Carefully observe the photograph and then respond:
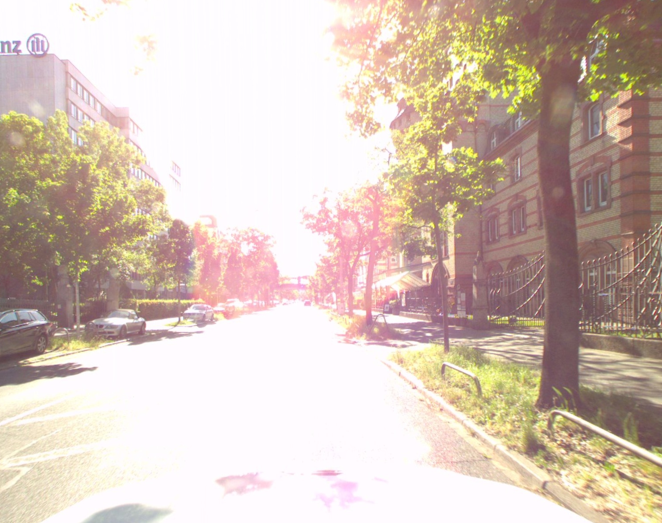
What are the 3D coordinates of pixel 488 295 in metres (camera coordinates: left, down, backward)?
(-6.06, 1.38, -17.14)

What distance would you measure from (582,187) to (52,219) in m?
22.9

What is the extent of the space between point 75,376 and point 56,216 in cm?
946

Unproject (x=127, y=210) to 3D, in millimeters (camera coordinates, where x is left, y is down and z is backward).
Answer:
(8360, -2008, -17244)

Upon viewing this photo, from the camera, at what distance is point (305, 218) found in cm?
2764

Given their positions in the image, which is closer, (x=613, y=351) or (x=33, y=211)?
(x=613, y=351)

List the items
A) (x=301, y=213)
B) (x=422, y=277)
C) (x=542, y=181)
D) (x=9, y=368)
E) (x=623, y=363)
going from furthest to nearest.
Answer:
(x=422, y=277) > (x=301, y=213) > (x=9, y=368) > (x=623, y=363) > (x=542, y=181)

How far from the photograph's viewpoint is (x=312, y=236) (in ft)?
95.8

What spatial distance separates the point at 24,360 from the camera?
11668 millimetres

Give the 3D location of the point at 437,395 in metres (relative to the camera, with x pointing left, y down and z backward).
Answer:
(-1.61, 2.03, -6.54)

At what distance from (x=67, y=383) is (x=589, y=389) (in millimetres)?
8833

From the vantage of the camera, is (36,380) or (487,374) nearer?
(487,374)

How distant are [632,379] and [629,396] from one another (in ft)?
5.54

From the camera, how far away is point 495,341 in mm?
13202

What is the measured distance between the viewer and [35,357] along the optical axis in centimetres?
1242

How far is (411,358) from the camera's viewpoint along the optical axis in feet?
31.8

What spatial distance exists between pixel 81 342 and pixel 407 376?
43.9ft

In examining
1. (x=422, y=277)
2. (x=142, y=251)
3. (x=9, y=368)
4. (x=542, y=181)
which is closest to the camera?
(x=542, y=181)

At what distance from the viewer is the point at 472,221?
3247 centimetres

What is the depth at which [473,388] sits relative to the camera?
5.81 meters

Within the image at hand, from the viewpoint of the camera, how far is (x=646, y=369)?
7.66 m

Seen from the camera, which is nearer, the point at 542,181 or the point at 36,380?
the point at 542,181

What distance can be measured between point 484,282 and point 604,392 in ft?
39.2
